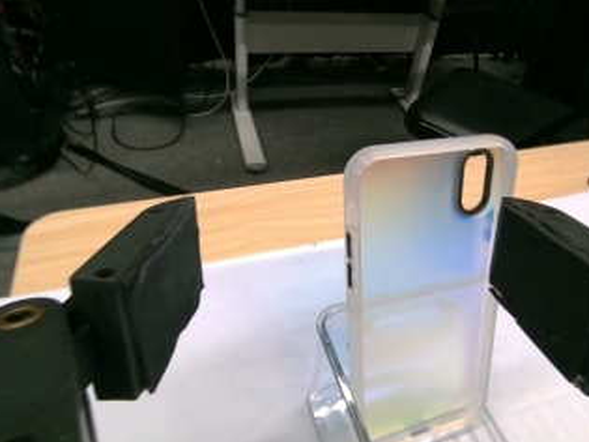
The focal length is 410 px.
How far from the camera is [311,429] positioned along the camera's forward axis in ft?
0.673

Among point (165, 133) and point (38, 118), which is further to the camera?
point (165, 133)

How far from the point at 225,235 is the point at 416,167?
0.202 metres

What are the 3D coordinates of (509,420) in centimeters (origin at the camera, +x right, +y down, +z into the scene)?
(11.8, 10.9, 21.3)

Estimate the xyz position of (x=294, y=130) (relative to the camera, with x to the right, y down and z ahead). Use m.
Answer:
(0.003, -0.359, 1.611)

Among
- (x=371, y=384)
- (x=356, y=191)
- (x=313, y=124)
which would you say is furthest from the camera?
(x=313, y=124)

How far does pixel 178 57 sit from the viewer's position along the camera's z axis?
1.411 metres

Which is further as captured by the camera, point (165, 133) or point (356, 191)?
point (165, 133)

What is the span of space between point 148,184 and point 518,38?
206.2cm

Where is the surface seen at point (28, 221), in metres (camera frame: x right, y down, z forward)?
(-0.742, 0.003, 1.181)

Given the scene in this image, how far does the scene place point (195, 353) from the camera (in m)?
0.232

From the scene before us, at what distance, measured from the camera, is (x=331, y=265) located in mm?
285

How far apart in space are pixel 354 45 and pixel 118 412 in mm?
1582

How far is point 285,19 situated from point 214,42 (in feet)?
1.419

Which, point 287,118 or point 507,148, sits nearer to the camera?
point 507,148

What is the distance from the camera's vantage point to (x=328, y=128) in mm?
1637

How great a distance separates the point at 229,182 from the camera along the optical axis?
4.470 feet

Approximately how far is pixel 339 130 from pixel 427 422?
4.948 ft

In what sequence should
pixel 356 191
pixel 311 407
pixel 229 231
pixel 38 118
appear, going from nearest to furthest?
pixel 356 191
pixel 311 407
pixel 229 231
pixel 38 118

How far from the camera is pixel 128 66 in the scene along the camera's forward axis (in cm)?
150.4

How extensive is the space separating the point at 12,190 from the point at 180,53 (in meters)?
0.678

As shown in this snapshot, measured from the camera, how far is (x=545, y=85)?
116.0cm

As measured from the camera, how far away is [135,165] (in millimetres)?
1393
